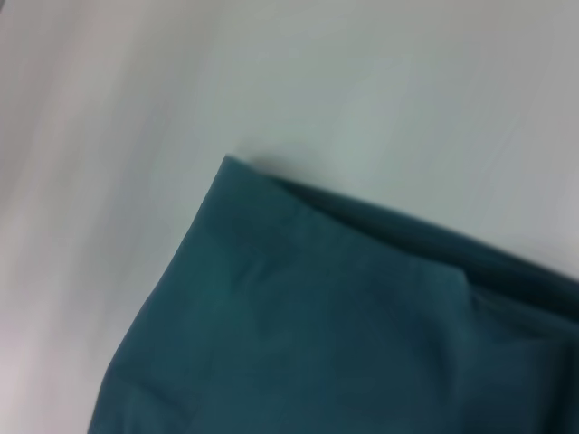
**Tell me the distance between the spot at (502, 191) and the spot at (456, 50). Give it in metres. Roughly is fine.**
Somewhere around 0.08 m.

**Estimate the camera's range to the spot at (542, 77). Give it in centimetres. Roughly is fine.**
Somewhere near 26 cm.

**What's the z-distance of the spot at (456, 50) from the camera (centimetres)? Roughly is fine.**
Maybe 29 cm.

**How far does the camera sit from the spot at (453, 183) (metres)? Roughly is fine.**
I'd say 0.27 m.

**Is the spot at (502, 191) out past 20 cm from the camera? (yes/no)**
Yes

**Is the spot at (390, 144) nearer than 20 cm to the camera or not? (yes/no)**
No

